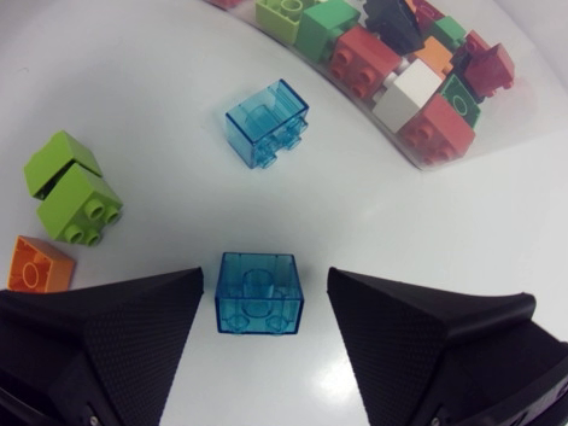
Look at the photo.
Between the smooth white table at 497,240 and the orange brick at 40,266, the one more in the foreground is the orange brick.
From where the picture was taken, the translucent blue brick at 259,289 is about 4.0 in away.
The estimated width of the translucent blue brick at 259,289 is 1.3 in.
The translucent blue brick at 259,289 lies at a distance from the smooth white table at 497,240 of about 6.6 in.
